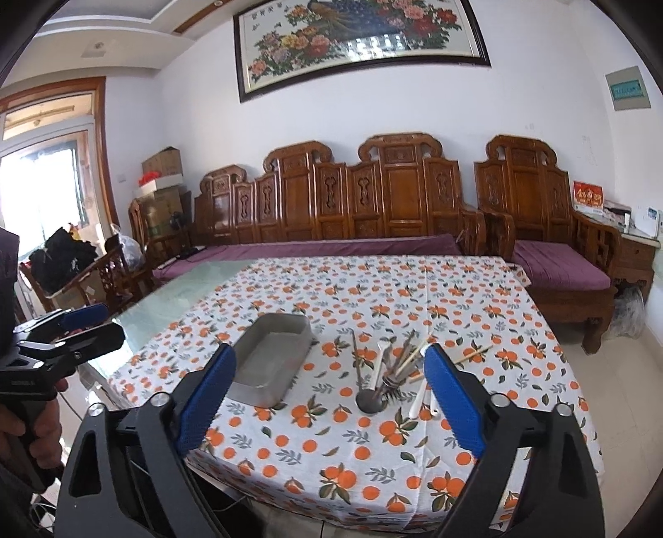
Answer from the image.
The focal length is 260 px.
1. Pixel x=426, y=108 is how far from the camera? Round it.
The depth is 124 cm.
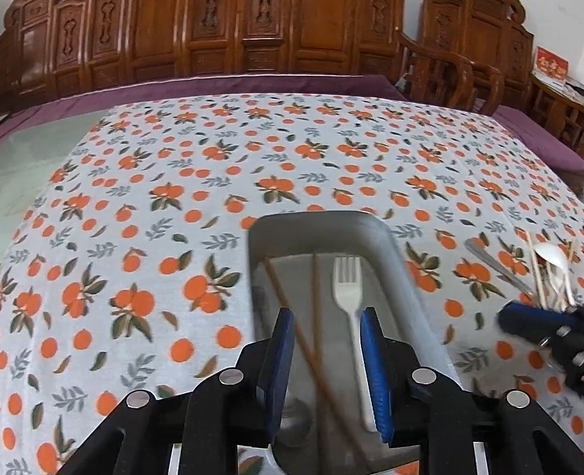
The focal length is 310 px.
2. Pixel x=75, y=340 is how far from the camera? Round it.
The depth is 22 cm.
